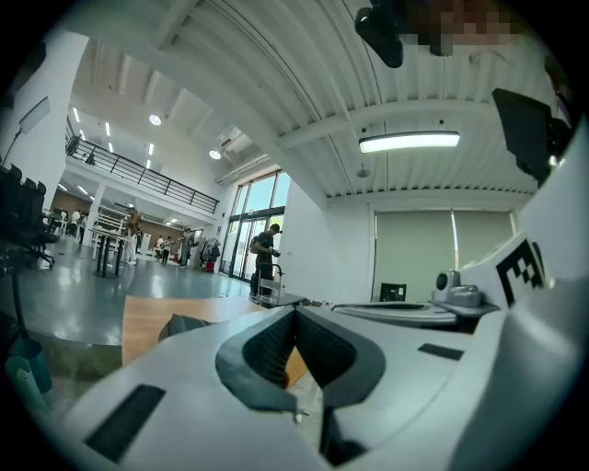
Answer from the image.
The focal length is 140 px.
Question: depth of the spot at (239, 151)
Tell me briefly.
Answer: The camera sees the spot at (239, 151) at a depth of 5.23 m.

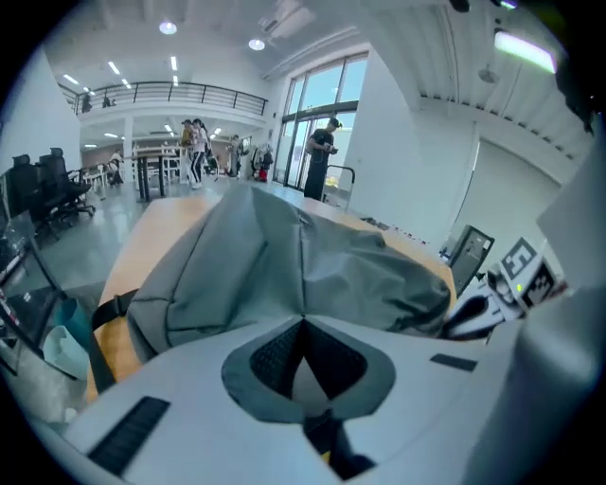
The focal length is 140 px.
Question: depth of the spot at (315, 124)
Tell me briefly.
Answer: The camera sees the spot at (315, 124) at a depth of 3.63 m.

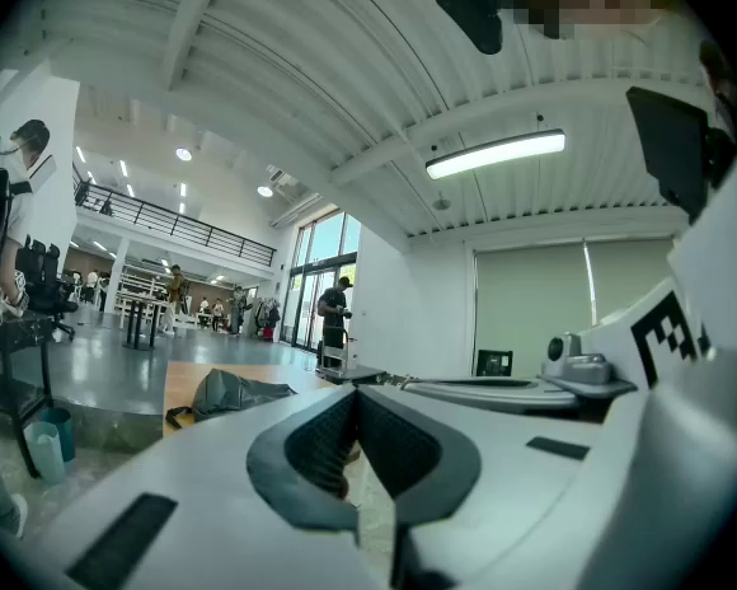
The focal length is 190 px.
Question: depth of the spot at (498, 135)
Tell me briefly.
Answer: The camera sees the spot at (498, 135) at a depth of 1.28 m.

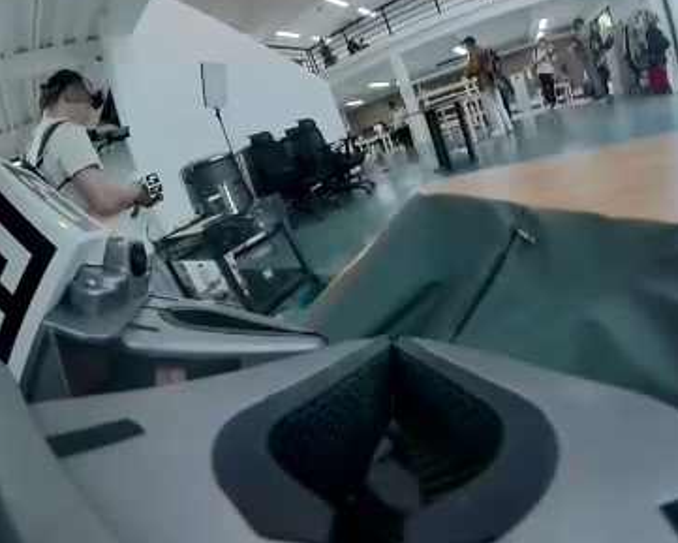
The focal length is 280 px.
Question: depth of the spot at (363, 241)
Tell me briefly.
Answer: The camera sees the spot at (363, 241) at a depth of 2.06 m.

